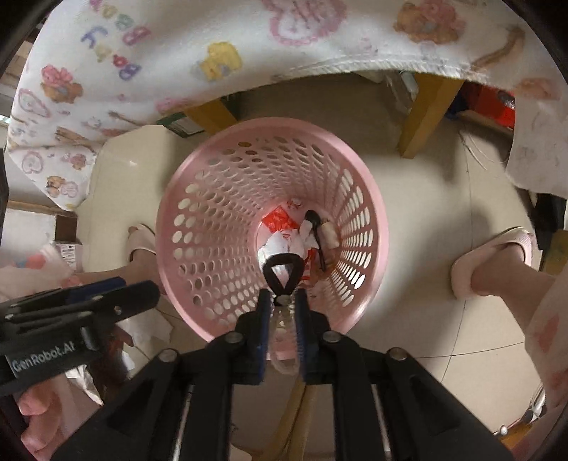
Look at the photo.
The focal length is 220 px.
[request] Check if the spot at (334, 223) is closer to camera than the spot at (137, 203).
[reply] Yes
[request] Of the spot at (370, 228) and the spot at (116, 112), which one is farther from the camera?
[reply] The spot at (370, 228)
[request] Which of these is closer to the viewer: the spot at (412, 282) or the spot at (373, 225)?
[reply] The spot at (373, 225)
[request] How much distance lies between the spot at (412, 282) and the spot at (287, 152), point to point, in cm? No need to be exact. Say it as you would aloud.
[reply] Thirty-one centimetres
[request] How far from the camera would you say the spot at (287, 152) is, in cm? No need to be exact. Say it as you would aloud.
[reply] Twenty-four centimetres
